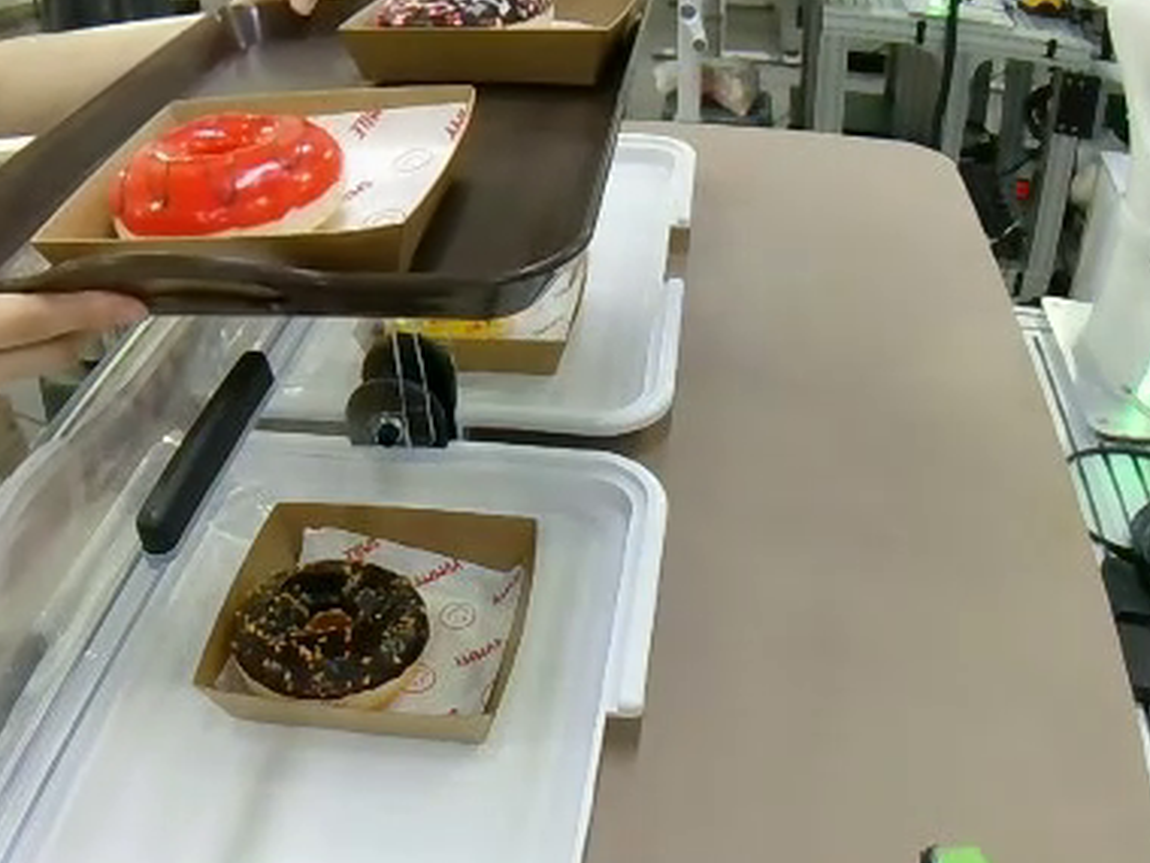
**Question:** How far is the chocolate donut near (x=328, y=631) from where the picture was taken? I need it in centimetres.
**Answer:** 51.1 cm

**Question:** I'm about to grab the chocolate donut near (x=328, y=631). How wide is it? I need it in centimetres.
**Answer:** 9.1 cm

